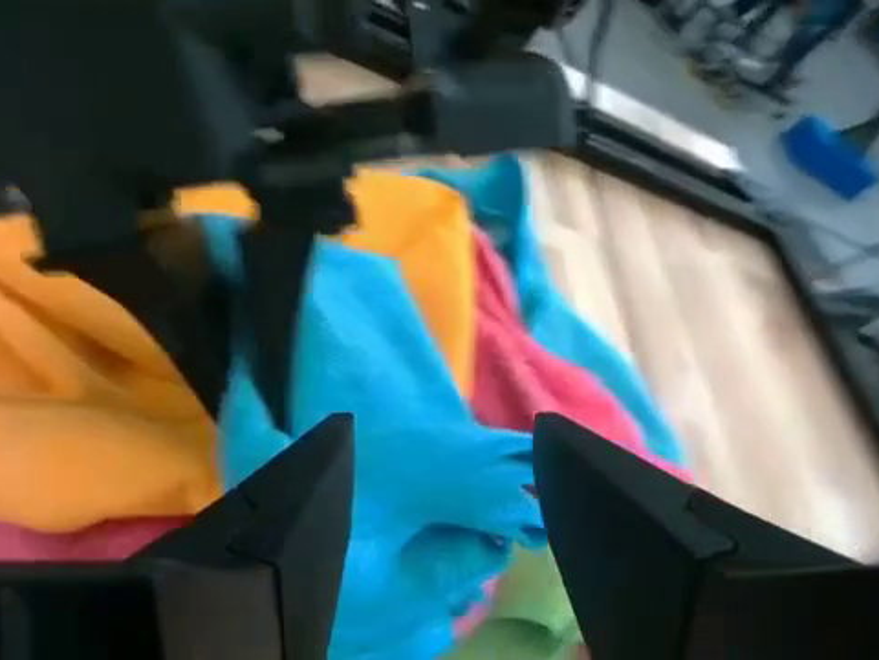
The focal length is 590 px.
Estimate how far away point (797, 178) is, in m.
3.508
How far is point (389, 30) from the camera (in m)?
0.473
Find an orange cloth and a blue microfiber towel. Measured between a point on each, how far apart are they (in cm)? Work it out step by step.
Orange cloth: at (8, 409), depth ≈ 19.2 cm
Blue microfiber towel: at (493, 184), depth ≈ 37.4 cm
Difference across the image ≈ 22.2 cm
Depth difference = 37.4 − 19.2 = 18.2 cm
Total distance = √(difference across the image² + depth difference²) = √(22.2² + 18.2²) = 28.7 cm
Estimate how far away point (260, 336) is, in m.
0.165
